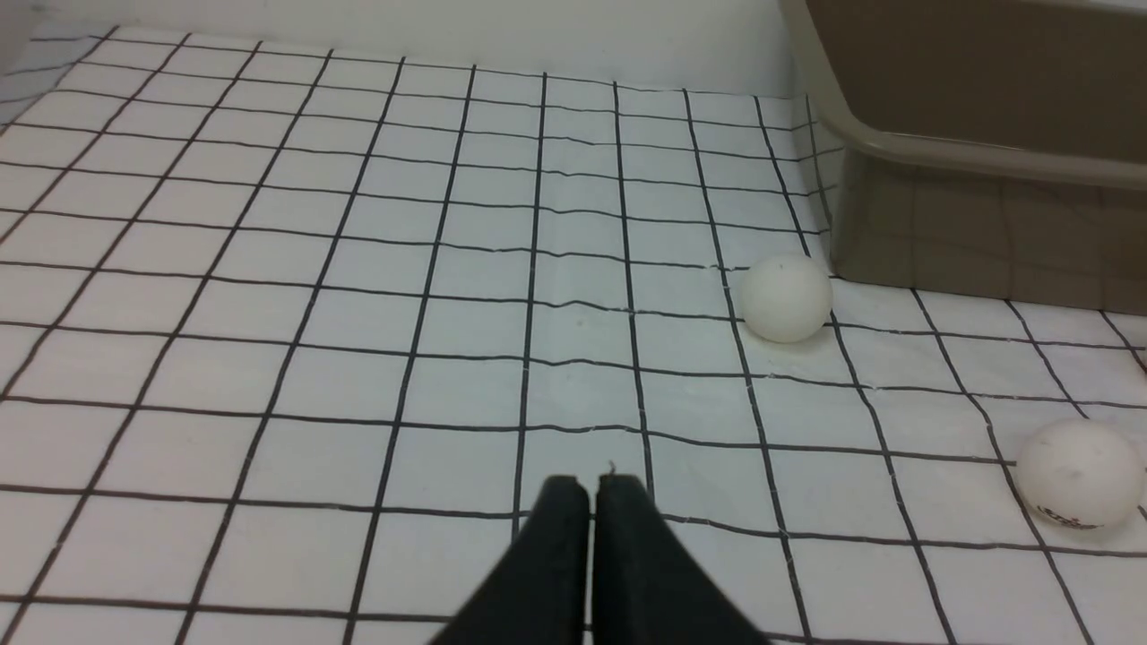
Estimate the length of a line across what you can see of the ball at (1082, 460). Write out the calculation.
Physical size: about 3.8 cm
Endpoints: (1071, 526), (1089, 421)
Size in pixels = sqrt((1089 - 1071)^2 + (526 - 421)^2) = 107 px
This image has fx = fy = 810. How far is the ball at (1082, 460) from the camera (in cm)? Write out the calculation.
Depth = focal length * physical size / size in pixels = 810 * 3.8 / 107 = 28.8 cm
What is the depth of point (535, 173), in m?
0.453
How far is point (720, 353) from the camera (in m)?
0.354
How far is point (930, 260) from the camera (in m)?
0.387
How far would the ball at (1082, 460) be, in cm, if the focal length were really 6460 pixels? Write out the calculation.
Depth = focal length * physical size / size in pixels = 6460 * 3.8 / 107 = 229.4 cm
